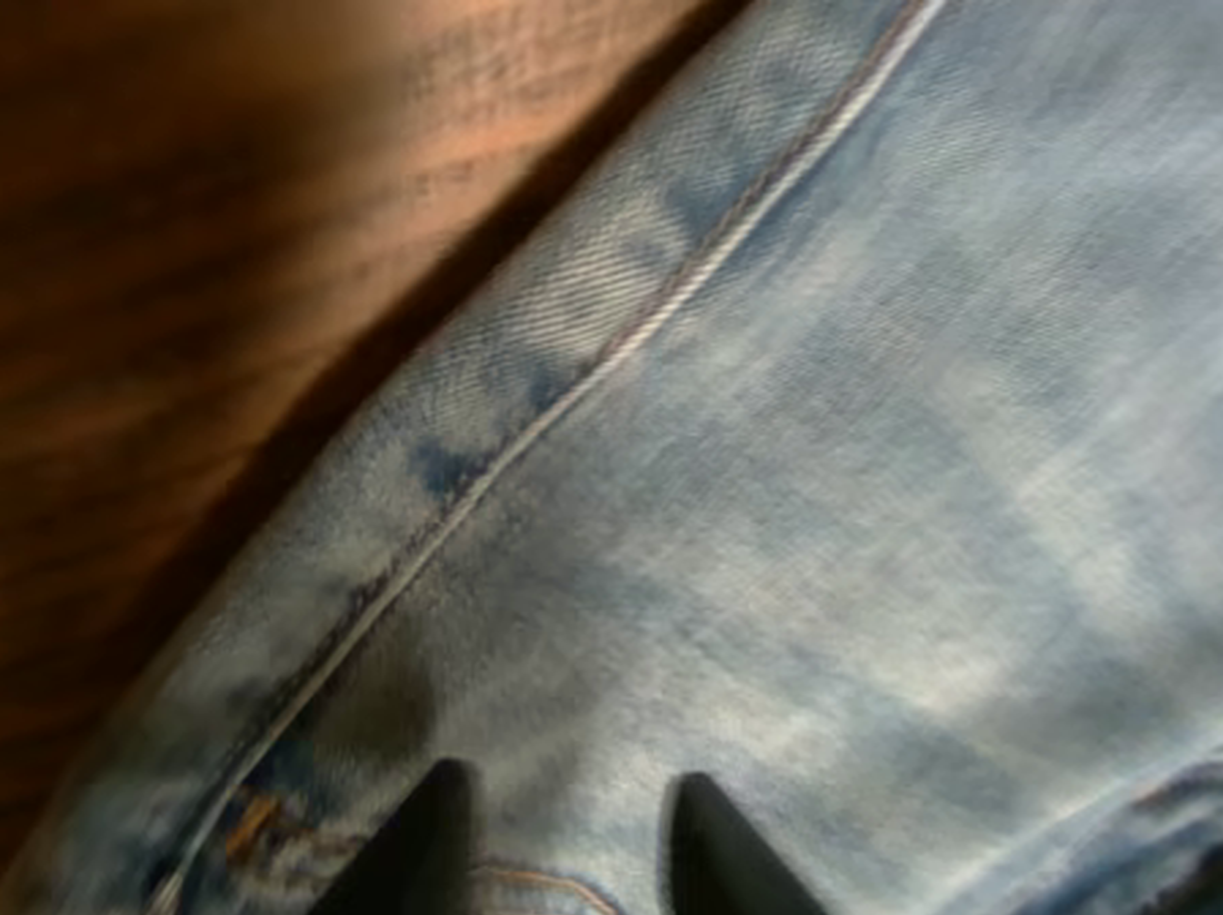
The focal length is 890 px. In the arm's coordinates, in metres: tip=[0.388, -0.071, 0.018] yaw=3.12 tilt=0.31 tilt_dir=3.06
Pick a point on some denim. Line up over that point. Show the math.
Denim: at (886, 499)
Spot straight below the gripper: (521, 682)
Error right in the image ≈ 0.052 m
Error up in the image ≈ 0.018 m
Image right, in the arm's axes = (cos(yaw), sin(yaw)) = (cos(3.12), sin(3.12)) = (-1.000, 0.022)
Image up, in the arm's axes = (-sin(yaw), cos(yaw)) = (-0.022, -1.000)
Move = error right × image right + error up × image up = 0.052 × (-1.000, 0.022) + 0.018 × (-0.022, -1.000) = (-0.052, -0.017) m
New position = tip + move = (0.388, -0.071) + (-0.052, -0.017) = (0.336, -0.088) m
Length of the move = √((-0.052)² + (-0.017)²) = 0.055 m
Lined up before the move (within 0.02 m)? 0.055 ≥ 0.02, so no
